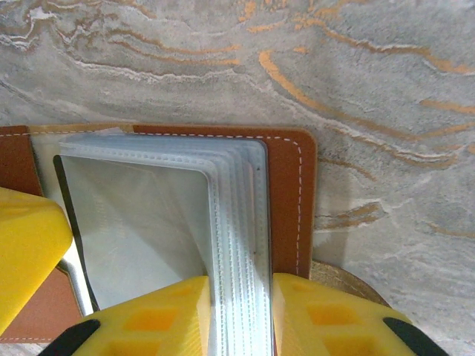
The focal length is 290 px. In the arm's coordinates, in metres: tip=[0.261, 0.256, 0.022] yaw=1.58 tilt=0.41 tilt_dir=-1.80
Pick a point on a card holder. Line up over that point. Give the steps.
Card holder: pixel (286, 185)
Going straight down, the gripper lands at: (241, 288)
Offset right in the image: about 0.012 m
Offset up in the image: about 0.035 m
Image right, in the arm's axes = (cos(yaw), sin(yaw)) = (cos(1.58), sin(1.58)) = (-0.009, 1.000)
Image up, in the arm's axes = (-sin(yaw), cos(yaw)) = (-1.000, -0.009)
Move = offset right * image right + offset up * image up = 0.012 * (-0.009, 1.000) + 0.035 * (-1.000, -0.009) = (-0.035, 0.012) m
Target = tip + move = (0.261, 0.256) + (-0.035, 0.012) = (0.226, 0.268) m
Distance to move = sqrt((-0.035)^2 + 0.012^2) = 0.037 m
Already lined up (within 0.02 m)? 0.037 >= 0.02, so no
